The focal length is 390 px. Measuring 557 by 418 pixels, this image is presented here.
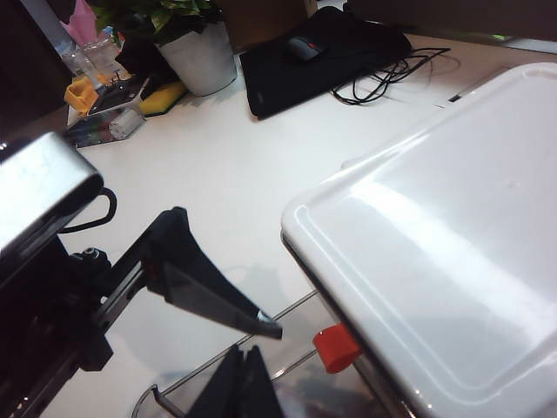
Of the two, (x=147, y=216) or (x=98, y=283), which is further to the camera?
(x=147, y=216)

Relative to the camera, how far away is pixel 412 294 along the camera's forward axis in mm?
137

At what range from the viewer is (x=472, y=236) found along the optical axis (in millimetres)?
146

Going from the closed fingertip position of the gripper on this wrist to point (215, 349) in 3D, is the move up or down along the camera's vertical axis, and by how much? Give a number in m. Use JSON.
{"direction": "down", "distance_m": 0.088}

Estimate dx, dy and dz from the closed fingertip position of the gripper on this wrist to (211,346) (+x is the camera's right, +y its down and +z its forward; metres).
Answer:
(-0.055, 0.087, 0.259)

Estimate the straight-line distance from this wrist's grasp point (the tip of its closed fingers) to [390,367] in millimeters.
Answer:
51

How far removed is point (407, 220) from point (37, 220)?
0.140 m

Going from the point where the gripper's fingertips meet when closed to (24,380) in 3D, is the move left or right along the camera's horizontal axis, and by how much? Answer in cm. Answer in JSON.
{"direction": "left", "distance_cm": 10.5}

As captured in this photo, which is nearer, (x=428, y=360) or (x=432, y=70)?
(x=428, y=360)

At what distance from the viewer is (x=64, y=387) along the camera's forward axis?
1.250 ft

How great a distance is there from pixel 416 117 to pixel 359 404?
365mm

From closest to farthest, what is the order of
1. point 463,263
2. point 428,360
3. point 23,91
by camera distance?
point 428,360, point 463,263, point 23,91

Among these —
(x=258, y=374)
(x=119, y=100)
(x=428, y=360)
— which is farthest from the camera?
(x=119, y=100)

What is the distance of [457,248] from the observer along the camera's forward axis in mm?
145

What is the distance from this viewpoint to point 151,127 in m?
0.854

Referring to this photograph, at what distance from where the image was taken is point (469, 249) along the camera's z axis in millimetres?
143

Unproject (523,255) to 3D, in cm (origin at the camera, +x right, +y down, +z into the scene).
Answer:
(8.0, 1.6, 13.3)

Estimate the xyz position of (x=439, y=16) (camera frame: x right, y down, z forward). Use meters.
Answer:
(0.242, -0.298, 0.618)

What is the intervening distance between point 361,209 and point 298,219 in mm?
31

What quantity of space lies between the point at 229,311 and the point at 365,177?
0.345 feet

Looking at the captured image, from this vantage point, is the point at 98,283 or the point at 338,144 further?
the point at 338,144

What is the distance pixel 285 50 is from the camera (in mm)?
791

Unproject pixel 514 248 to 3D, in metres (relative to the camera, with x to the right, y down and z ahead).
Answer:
(0.079, 0.014, 0.136)

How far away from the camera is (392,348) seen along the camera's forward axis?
4.94 inches

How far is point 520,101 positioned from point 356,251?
11.7 cm

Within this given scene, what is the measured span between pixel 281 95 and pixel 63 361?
0.552 meters

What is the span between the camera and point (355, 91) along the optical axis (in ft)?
2.047
